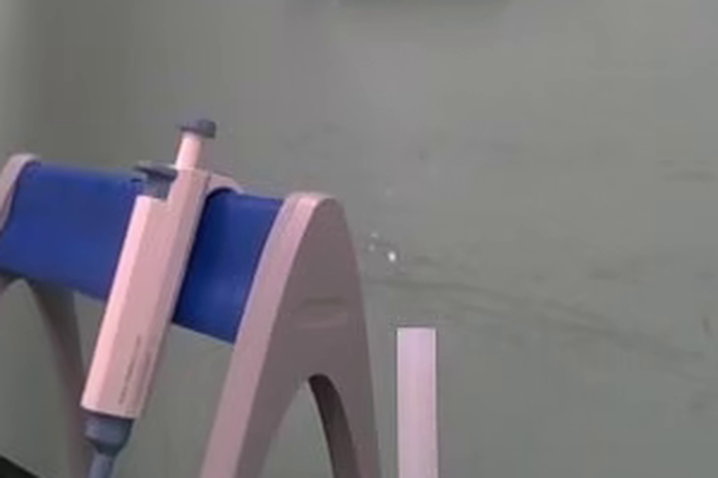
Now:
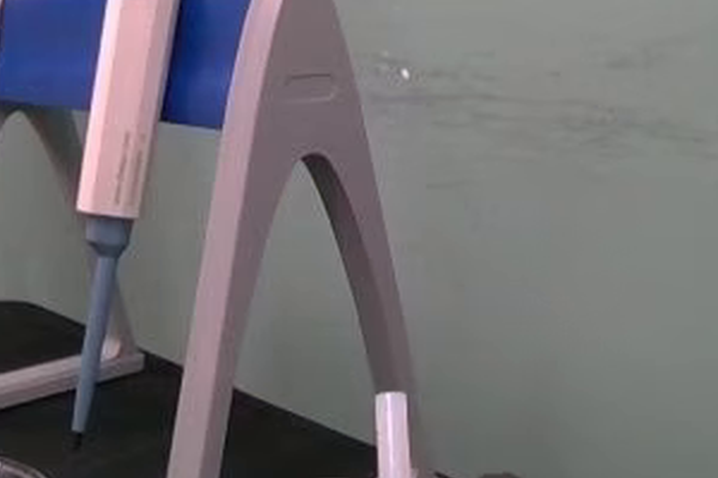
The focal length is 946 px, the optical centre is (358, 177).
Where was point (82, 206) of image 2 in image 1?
[87, 403]
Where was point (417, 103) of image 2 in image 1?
[401, 287]
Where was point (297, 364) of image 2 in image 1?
out of view
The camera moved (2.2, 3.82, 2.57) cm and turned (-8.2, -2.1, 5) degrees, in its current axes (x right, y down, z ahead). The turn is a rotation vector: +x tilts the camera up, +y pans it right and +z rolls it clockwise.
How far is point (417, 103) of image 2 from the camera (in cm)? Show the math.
In image 1: (401, 287)
Lens distortion: small
Corrected for the turn = (401, 287) rotated by (8.2, 2.1, -5) degrees = (439, 146)
Disparity in y = 146 - 103 = 43 px
Pixels from centre = 146 - 177 = -31 px
Depth = (focal length * move down - pixels from centre * move ahead) / disparity = (946 * 3.82 - (-31) * 2.57) / 43 = (3613.72 - (-79.67)) / 43 = 3693.39 / 43 = 85.9 cm
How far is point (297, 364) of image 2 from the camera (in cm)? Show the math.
In image 1: out of view, so can't triangulate
Depth: about 102.6 cm
